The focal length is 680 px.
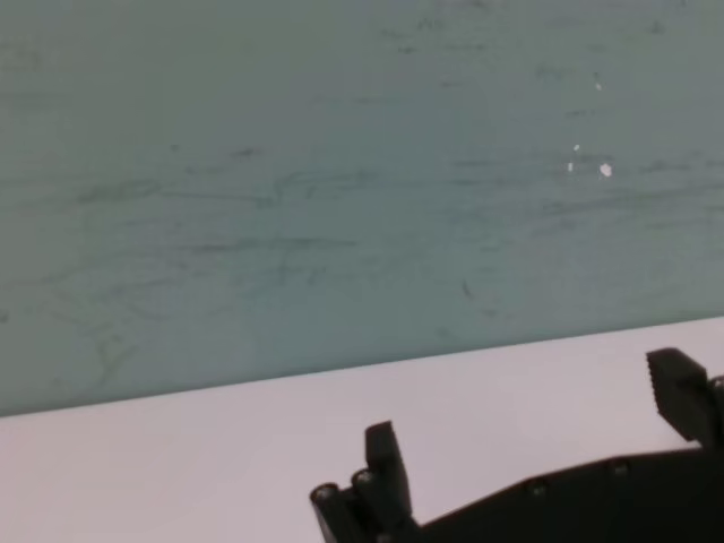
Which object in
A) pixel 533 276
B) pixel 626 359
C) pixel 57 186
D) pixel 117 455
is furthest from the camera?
pixel 533 276

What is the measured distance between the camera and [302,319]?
1.610 ft

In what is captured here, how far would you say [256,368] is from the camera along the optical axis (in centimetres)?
49.6

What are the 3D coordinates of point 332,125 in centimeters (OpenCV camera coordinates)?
(-2.5, -10.6, 45.6)

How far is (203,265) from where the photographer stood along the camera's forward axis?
1.543ft

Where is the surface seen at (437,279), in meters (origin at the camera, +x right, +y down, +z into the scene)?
(0.049, -0.003, 0.496)

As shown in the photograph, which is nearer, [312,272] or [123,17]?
[123,17]

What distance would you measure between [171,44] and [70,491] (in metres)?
0.272

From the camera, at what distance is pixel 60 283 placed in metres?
0.461

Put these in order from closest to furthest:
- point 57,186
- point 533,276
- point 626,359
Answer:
point 57,186 < point 626,359 < point 533,276

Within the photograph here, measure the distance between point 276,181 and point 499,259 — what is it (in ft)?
0.560

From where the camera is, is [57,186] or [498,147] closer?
[57,186]

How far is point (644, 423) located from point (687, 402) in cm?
22.4

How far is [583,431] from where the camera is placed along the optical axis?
38.7 centimetres

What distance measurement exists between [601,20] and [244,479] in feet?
1.219

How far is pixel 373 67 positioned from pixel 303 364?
0.706 feet

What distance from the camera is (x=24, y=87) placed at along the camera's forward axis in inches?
16.74

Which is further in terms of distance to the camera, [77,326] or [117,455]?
[77,326]

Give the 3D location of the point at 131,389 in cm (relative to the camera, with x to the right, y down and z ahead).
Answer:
(-17.0, 7.6, 48.8)

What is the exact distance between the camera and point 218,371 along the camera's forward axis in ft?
1.618

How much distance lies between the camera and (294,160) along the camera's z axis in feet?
1.507

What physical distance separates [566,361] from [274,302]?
0.210 m

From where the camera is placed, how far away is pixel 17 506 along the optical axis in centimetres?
36.9
